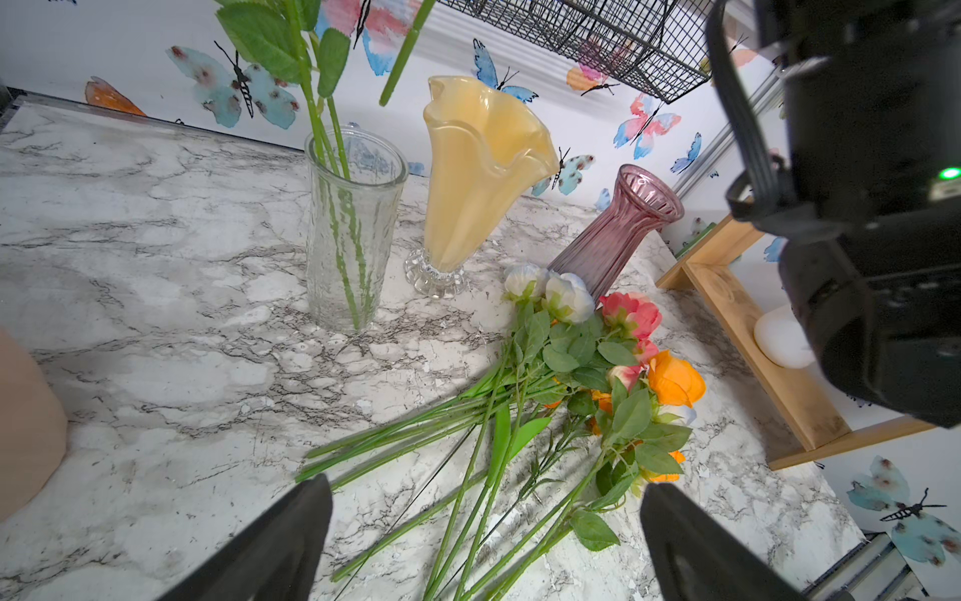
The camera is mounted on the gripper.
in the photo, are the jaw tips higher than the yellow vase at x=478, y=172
no
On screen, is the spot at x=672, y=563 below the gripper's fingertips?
yes
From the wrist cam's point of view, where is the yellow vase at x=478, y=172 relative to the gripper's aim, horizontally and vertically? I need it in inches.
left: 0.2 inches and up: 2.0 inches
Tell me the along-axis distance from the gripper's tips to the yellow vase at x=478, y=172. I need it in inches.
approximately 10.3 inches
